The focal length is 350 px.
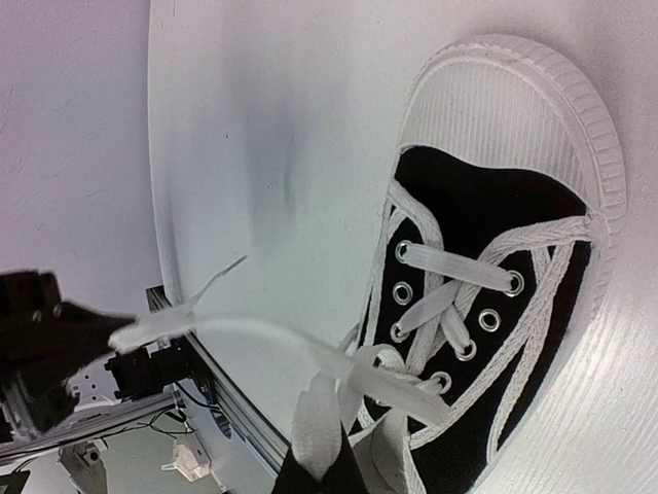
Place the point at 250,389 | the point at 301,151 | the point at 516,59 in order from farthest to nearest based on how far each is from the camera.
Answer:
the point at 250,389
the point at 301,151
the point at 516,59

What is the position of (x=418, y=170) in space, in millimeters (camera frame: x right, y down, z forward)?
(36, -29, 126)

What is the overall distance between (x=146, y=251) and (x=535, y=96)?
27.43 inches

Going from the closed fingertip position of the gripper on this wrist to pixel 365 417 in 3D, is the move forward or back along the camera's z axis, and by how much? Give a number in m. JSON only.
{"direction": "forward", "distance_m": 0.048}

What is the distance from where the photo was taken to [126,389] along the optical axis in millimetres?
457

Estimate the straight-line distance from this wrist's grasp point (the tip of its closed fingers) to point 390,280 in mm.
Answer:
61

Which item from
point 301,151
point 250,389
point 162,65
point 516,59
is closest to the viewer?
point 516,59

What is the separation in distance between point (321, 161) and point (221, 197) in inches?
6.66

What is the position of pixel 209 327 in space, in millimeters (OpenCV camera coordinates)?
(-165, 117, 494)

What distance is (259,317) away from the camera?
35.2 centimetres

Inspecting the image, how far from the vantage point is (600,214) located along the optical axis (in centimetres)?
8.5

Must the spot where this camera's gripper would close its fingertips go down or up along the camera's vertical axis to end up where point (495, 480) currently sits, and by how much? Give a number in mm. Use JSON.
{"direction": "down", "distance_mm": 90}

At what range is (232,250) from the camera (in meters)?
0.367

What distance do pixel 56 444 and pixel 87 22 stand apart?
89.7 cm

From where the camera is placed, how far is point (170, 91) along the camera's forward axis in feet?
1.452

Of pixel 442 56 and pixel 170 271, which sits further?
pixel 170 271

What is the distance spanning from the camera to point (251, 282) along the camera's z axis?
0.348 metres

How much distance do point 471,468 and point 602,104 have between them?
0.147 m

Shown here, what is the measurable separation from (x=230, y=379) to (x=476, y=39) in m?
0.496

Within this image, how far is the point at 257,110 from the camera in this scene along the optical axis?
276 millimetres

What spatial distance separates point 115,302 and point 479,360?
0.706 m

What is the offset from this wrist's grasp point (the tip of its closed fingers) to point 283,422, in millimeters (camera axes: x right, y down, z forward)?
(-46, 149, 278)

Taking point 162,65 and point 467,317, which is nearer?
point 467,317

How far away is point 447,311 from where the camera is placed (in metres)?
0.120

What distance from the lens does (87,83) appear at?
0.473 m

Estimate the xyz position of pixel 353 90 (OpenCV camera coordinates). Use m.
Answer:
(0.018, -0.092, 0.193)

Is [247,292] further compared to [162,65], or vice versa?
[162,65]
